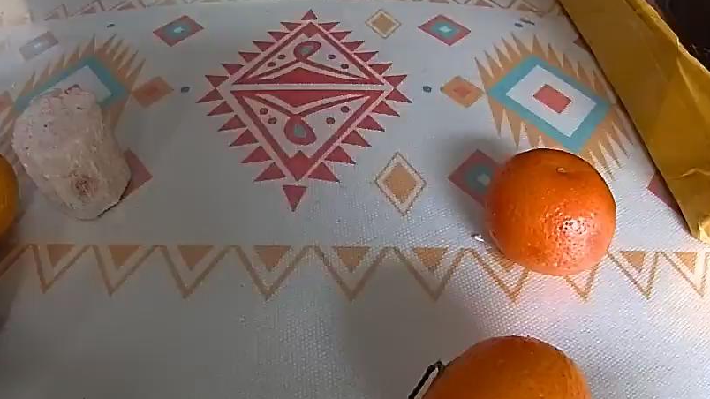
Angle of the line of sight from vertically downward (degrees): 42
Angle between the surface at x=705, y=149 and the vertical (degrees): 2
